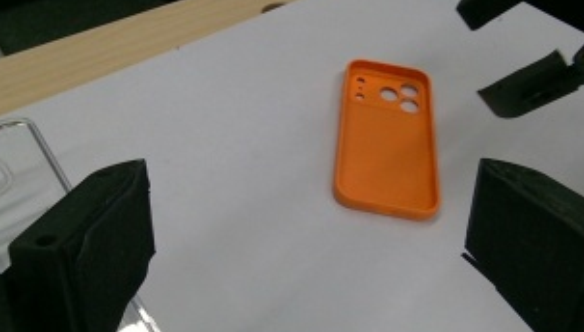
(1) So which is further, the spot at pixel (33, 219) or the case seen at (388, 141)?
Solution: The case seen at (388, 141) lies farther out.
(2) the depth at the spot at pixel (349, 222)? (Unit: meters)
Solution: Depth: 0.284 meters.
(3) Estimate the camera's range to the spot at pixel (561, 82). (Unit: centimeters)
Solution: That's 20.5 centimeters.
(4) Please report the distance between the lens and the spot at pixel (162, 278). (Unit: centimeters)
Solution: Around 24.2 centimeters.
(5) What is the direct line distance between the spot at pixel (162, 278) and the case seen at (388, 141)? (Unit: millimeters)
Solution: Around 198 millimeters.
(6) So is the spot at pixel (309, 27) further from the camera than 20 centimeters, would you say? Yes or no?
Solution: Yes
